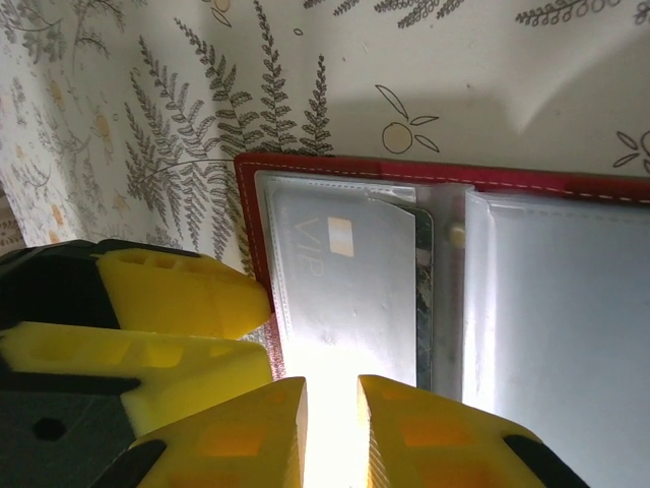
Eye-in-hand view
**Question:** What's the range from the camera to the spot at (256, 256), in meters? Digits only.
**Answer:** 0.148

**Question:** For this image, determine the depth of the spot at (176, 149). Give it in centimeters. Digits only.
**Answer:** 17.1

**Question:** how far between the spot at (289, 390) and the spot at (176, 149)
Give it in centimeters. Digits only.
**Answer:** 12.8

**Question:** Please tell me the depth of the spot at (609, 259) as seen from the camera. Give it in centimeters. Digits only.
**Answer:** 7.8

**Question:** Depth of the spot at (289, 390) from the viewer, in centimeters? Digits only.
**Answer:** 8.1

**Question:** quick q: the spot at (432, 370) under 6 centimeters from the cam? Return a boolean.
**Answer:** false

